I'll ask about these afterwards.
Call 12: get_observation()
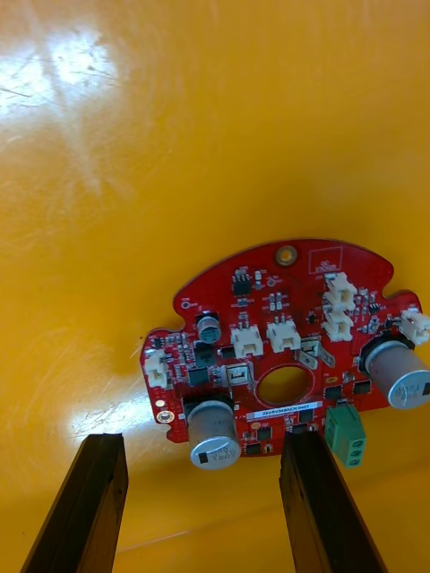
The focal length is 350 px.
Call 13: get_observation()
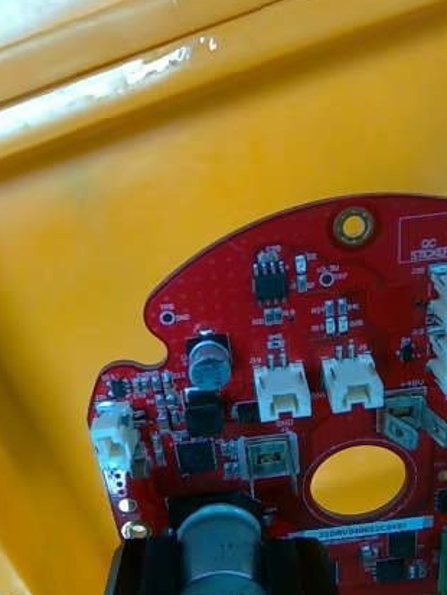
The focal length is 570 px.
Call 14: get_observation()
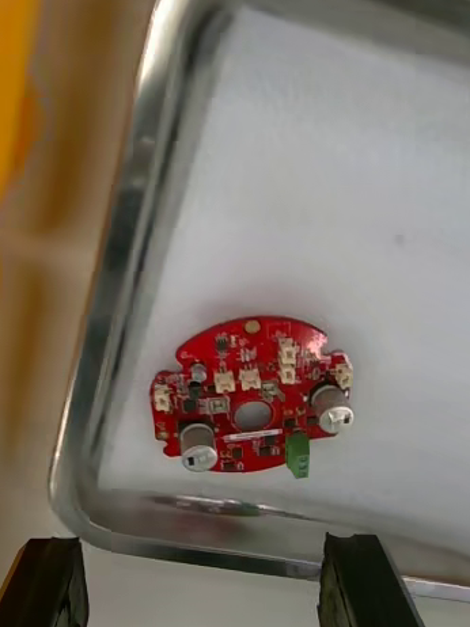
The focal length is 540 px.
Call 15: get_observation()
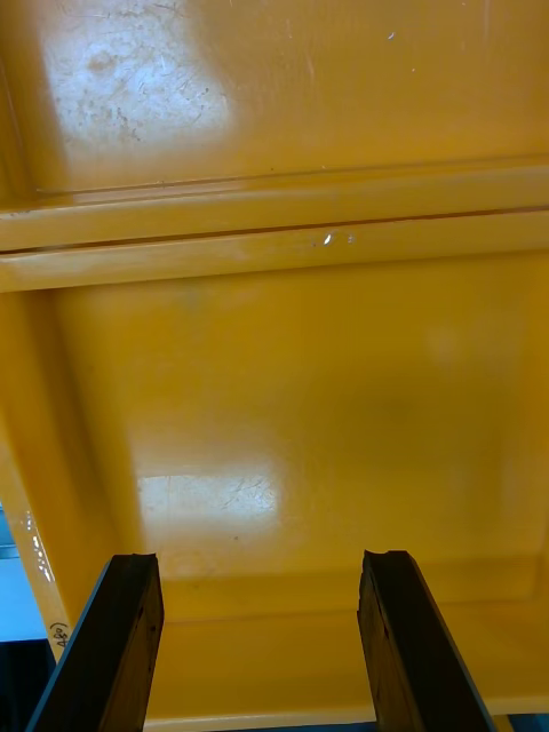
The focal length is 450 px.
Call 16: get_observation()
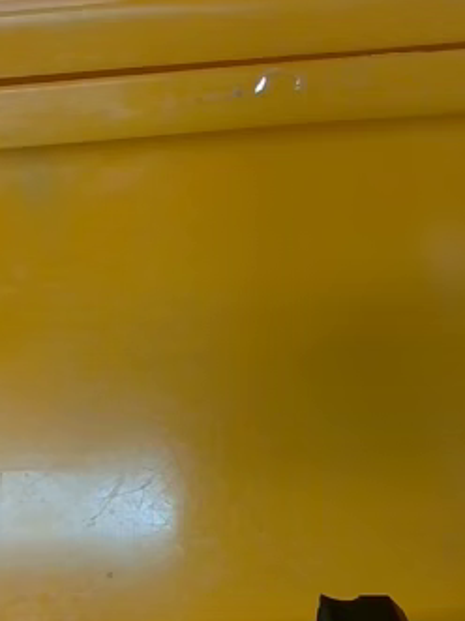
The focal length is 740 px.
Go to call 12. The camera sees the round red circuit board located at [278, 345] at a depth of 101 mm.
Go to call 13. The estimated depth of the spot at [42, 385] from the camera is 298 mm.
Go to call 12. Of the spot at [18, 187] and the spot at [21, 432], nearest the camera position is the spot at [18, 187].
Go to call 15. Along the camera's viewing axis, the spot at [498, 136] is 222 mm out.
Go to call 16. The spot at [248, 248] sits 260 mm from the camera.
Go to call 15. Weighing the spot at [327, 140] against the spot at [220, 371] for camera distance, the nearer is the spot at [327, 140].
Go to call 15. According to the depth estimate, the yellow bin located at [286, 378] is 267 mm from the camera.
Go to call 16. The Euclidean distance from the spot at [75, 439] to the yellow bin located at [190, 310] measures 70 mm.
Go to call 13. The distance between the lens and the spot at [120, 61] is 183 mm.
